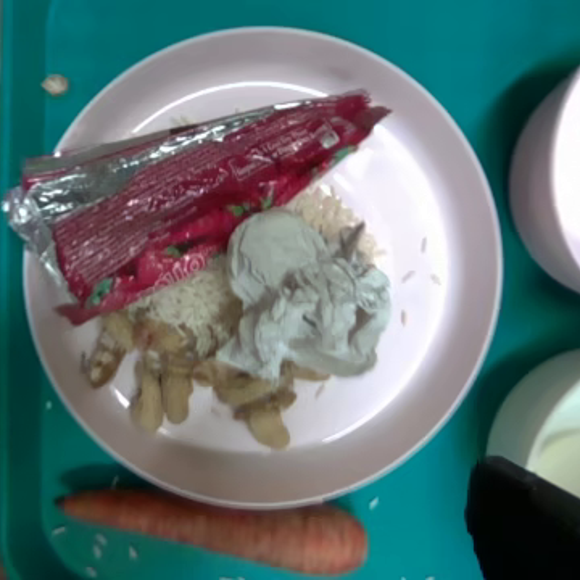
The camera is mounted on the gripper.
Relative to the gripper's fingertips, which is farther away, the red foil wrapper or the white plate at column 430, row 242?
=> white plate
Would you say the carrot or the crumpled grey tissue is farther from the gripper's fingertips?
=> carrot
